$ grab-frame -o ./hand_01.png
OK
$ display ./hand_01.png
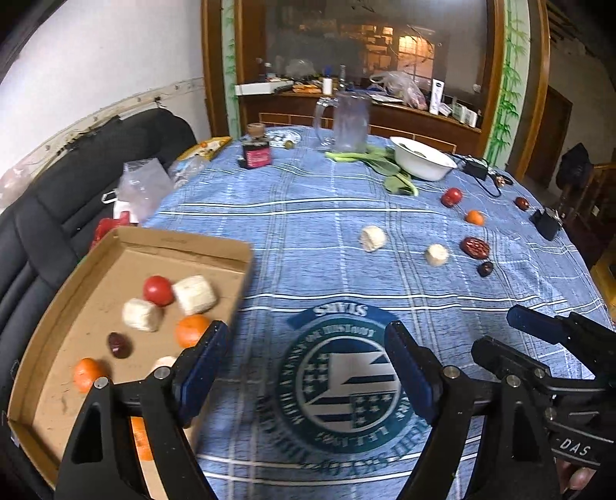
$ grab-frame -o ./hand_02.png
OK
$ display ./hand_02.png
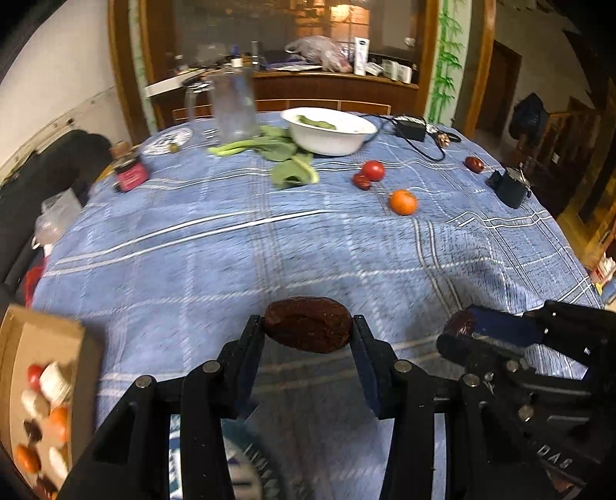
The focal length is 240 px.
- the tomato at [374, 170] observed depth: 29.5 cm
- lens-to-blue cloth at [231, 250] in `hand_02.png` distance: 22.1 cm
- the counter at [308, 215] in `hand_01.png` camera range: 31.8 cm
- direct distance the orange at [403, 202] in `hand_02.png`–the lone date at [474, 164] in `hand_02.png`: 27.2 cm
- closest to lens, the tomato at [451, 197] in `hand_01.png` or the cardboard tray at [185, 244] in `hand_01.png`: the cardboard tray
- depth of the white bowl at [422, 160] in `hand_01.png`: 37.4 cm
